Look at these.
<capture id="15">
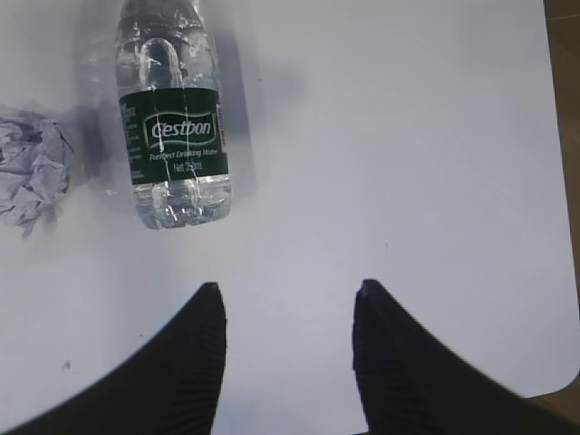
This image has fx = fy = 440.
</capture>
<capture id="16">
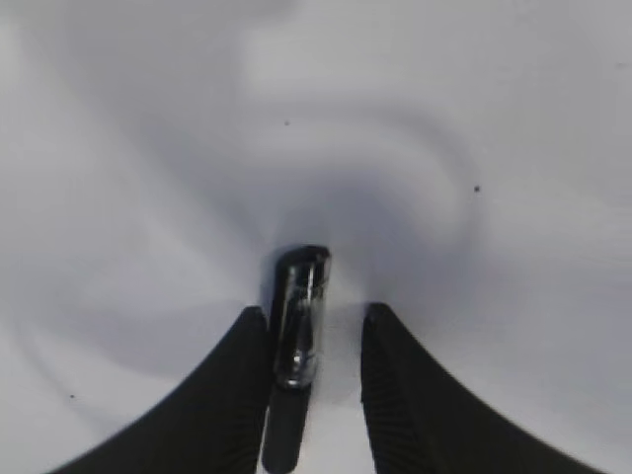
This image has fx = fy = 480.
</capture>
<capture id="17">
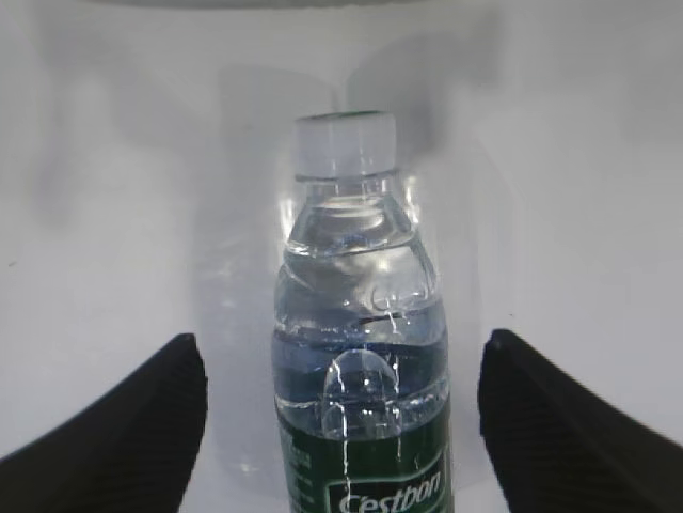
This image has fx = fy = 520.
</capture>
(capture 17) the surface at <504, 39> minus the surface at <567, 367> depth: -0.034 meters
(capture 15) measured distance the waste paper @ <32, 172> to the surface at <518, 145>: 0.332 meters
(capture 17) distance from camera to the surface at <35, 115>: 0.195 meters
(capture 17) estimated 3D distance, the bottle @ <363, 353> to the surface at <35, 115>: 0.149 meters
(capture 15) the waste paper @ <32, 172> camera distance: 0.265 meters
